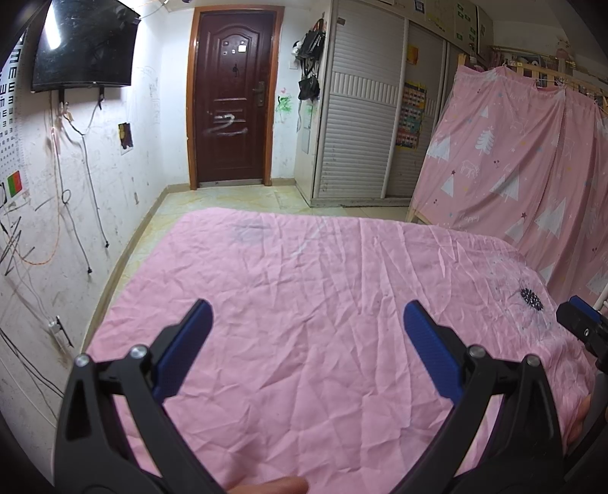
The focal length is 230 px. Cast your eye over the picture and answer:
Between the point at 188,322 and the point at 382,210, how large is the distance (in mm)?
2343

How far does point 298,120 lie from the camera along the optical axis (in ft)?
6.992

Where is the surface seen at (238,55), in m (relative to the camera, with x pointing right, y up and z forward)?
(-0.682, 1.828, 1.707)

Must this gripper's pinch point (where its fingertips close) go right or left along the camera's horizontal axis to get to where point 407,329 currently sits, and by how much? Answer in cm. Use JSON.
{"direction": "right", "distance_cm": 5.2}

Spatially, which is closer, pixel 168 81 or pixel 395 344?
pixel 395 344

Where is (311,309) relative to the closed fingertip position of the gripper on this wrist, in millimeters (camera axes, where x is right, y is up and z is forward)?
(3, -25, 64)

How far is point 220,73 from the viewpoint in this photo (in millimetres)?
1764

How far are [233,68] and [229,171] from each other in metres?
1.126

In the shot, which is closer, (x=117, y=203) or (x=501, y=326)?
(x=501, y=326)

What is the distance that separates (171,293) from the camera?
186 mm

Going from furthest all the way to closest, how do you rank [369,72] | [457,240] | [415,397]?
[369,72]
[457,240]
[415,397]

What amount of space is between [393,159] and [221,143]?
1757mm

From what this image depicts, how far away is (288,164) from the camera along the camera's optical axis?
249.5 cm

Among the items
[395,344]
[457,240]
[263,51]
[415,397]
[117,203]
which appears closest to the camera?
[415,397]

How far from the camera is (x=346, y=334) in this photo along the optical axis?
175 millimetres

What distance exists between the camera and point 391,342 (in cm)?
16.9

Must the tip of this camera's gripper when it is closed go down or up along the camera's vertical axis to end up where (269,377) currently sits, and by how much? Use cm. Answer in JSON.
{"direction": "down", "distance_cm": 5.8}

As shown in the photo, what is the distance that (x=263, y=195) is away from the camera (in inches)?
91.25

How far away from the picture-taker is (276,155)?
240.2cm

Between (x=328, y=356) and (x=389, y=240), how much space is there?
192mm

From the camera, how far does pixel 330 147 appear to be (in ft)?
6.142

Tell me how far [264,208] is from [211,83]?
1.423 m

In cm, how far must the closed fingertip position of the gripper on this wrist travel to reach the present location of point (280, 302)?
7.4

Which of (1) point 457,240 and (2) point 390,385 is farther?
(1) point 457,240

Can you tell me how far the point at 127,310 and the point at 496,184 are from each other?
5.332 ft

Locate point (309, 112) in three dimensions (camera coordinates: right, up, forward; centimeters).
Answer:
(1.9, 111.8, 183.8)

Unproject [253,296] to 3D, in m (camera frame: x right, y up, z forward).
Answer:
(-0.048, -0.050, 0.200)
